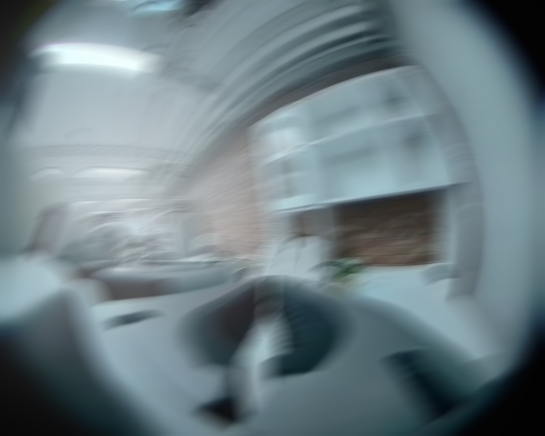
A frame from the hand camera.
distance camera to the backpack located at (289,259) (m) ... 0.58
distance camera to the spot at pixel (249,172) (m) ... 1.36
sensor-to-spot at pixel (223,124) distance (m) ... 1.43
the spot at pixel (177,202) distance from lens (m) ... 2.65
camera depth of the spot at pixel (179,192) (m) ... 3.23
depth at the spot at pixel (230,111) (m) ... 1.29
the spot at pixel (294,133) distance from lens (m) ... 0.66
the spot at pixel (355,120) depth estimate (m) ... 0.64
